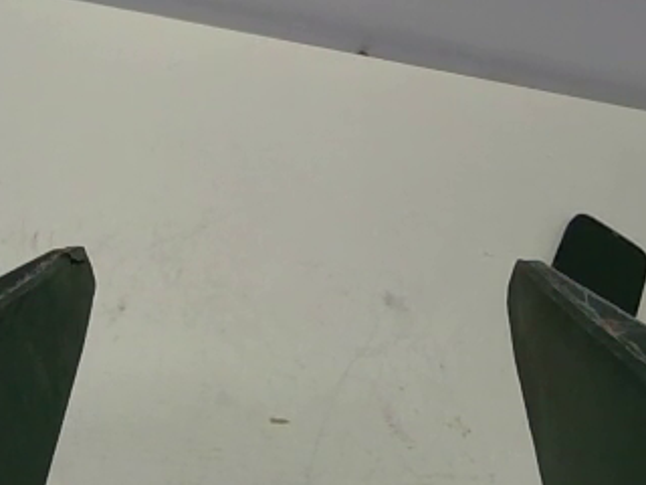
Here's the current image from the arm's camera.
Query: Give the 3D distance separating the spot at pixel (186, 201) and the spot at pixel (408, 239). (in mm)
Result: About 172 mm.
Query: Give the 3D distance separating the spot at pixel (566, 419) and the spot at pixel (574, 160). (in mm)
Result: About 652 mm.
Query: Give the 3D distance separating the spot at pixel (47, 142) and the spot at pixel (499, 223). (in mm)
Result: About 360 mm.
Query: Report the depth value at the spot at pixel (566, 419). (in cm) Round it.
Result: Approximately 12 cm.
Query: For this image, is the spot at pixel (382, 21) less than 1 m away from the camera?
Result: Yes
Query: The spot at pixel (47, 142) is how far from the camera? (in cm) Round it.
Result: About 57 cm from the camera.
